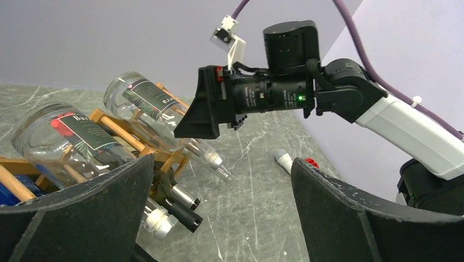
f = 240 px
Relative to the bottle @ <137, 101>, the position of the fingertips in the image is lower.
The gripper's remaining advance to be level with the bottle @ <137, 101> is 8.5 in.
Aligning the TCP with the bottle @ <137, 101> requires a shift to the left.
